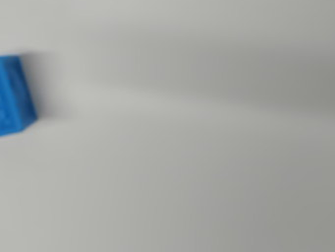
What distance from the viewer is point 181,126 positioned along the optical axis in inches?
16.00

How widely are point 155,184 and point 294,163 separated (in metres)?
0.12

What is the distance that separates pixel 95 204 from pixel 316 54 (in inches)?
8.43

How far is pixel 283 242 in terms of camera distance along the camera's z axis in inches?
16.71

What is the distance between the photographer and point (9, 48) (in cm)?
39.3

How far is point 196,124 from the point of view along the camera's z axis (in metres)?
0.41

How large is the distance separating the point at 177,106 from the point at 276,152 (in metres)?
0.09

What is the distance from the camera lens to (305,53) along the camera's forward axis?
40.2cm

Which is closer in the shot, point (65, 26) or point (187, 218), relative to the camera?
point (65, 26)

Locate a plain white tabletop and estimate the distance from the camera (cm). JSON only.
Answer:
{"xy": [212, 186], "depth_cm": 41.5}

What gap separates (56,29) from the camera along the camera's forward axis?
1.286ft

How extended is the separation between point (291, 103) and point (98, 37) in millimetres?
161

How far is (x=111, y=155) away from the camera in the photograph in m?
0.41

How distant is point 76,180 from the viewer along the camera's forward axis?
0.41 m

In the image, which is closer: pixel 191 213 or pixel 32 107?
pixel 32 107

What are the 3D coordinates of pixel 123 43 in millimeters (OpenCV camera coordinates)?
(-35, -64, 395)

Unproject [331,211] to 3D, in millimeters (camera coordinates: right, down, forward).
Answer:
(137, 72, 422)
